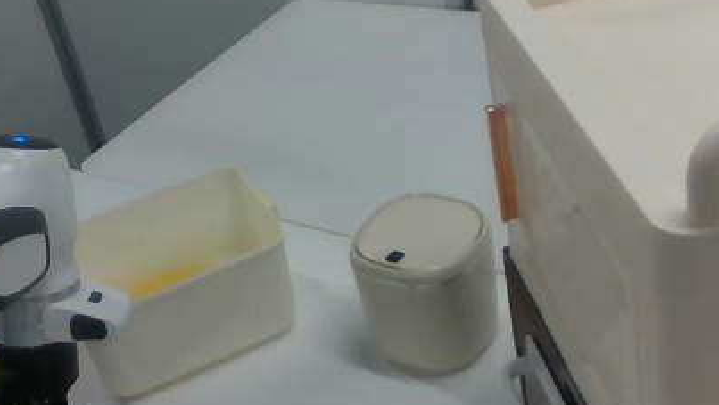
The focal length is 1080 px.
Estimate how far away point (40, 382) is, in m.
0.964
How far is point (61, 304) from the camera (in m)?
0.940
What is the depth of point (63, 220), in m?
0.930
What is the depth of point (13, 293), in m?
0.864
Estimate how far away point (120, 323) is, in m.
0.954
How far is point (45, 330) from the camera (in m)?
0.940
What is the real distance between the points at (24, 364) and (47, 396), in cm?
3.8
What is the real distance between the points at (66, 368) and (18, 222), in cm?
17.5
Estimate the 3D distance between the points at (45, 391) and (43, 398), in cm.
0.7
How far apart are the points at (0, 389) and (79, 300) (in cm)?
11.4
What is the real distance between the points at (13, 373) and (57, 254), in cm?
11.9
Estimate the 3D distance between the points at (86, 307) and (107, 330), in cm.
2.8
